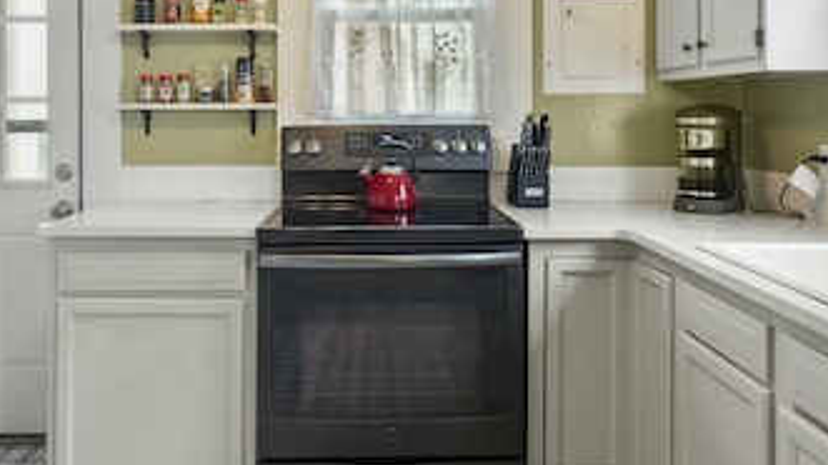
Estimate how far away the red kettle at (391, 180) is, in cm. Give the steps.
Endpoints: (389, 135), (389, 214)
Actual size ≈ 25.0 cm
Apparent size = 214 - 135 = 79 px
Focal length ≈ 840 px
Depth = focal length * actual size / apparent size = 840 * 25.0 / 79 = 265.8 cm
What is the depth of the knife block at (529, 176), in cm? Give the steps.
Endpoints: (529, 145), (529, 208)
Actual size ≈ 21.0 cm
Apparent size = 208 - 145 = 63 px
Depth = focal length * actual size / apparent size = 840 * 21.0 / 63 = 280.0 cm
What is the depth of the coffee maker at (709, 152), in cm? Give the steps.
Endpoints: (709, 104), (709, 213)
Actual size ≈ 35.2 cm
Apparent size = 213 - 104 = 109 px
Depth = focal length * actual size / apparent size = 840 * 35.2 / 109 = 271.3 cm
